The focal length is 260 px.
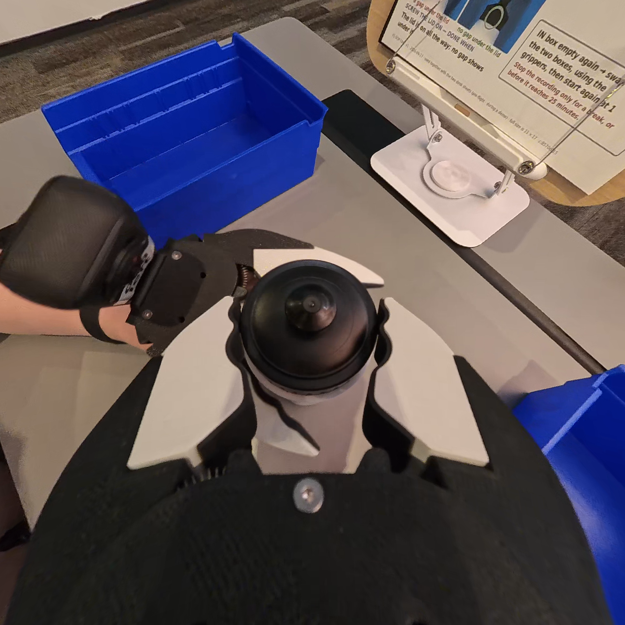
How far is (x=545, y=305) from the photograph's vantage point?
1.165 feet

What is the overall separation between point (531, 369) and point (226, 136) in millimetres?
573

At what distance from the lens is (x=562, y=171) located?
0.798 feet

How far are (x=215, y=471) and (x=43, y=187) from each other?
0.328 feet

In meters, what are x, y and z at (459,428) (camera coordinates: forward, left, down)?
(0.067, -0.037, 0.030)

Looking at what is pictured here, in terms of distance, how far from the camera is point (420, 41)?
283 millimetres

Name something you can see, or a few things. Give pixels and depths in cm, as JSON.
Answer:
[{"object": "large open blue bin", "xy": [189, 135], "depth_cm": 43.7}, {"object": "black ribbed lid", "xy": [280, 345], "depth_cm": 11.4}, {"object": "white stand", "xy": [450, 189], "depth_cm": 40.9}]

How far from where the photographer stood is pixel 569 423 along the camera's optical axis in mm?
206

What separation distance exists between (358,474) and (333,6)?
3.15 meters

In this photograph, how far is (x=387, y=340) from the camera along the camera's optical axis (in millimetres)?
99

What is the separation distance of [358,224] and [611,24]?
265 mm

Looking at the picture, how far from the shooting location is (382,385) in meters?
0.08

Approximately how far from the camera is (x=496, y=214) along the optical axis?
1.322 ft

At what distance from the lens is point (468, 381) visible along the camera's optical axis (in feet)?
0.26

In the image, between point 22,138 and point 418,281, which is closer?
point 418,281

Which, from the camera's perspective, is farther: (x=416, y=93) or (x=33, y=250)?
(x=416, y=93)

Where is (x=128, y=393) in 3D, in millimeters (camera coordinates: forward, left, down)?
(76, 53, 23)

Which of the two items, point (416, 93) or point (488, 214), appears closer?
point (416, 93)
